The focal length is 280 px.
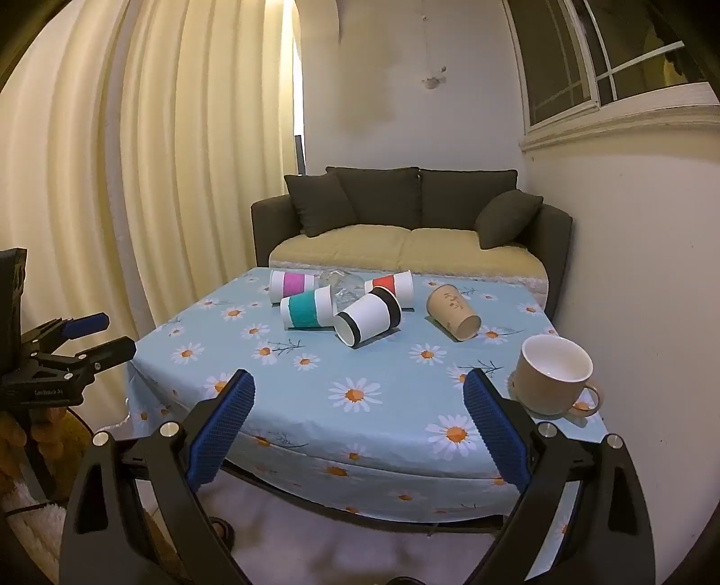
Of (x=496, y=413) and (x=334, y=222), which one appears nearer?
(x=496, y=413)

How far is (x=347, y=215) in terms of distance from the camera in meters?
1.379

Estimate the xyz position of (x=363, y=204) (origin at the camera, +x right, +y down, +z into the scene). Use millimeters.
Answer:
(35, -508, 1429)

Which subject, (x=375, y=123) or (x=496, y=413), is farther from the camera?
(x=375, y=123)

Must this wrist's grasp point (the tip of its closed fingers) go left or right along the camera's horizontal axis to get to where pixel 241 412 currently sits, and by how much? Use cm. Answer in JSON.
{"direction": "left", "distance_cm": 4.8}

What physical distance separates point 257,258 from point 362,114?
1086 millimetres

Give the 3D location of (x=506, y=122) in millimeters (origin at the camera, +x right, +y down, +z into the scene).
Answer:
(858, -1019, 1179)

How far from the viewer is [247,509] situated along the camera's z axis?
19.29 inches

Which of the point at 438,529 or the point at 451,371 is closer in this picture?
the point at 451,371

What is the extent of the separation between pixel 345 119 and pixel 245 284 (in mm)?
1344

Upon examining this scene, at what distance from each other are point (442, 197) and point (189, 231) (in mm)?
1227

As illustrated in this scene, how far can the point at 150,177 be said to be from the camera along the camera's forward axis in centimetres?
73.8

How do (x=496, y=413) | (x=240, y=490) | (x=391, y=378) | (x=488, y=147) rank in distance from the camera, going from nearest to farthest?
(x=496, y=413)
(x=391, y=378)
(x=240, y=490)
(x=488, y=147)

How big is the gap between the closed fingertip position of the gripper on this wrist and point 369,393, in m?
0.217

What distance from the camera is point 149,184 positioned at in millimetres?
745

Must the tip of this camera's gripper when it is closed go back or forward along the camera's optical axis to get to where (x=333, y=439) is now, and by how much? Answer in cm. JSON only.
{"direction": "forward", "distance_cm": 14.9}

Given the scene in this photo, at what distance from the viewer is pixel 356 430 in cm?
27.8

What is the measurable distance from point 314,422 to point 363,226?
3.965 feet

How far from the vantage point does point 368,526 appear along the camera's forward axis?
466 mm

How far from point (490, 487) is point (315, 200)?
49.97 inches

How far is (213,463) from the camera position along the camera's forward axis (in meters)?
0.072

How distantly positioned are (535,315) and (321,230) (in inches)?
39.73

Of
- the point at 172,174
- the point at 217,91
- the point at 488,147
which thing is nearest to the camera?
the point at 172,174

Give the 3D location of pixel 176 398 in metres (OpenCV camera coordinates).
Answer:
(-0.296, 0.163, 0.361)

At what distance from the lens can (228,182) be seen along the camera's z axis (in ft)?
3.776

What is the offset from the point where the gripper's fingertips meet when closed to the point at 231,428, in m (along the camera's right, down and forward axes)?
(-0.049, 0.013, -0.041)

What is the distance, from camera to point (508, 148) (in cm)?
124.4
